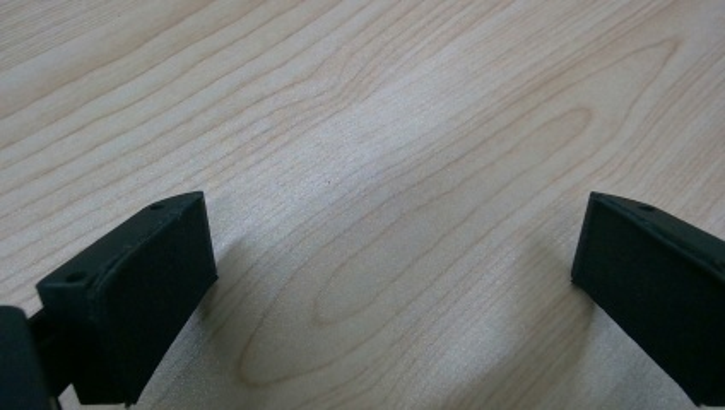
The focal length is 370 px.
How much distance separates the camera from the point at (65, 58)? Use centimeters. 12.7 cm from the camera.
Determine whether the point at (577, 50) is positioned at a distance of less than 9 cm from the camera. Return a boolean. False
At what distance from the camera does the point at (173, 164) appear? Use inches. 4.3 in, roughly.
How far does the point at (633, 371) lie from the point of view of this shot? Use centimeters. 8.8 cm, roughly.
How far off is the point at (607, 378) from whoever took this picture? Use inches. It's roughly 3.4 in from the lens.
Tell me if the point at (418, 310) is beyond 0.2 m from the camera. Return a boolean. False
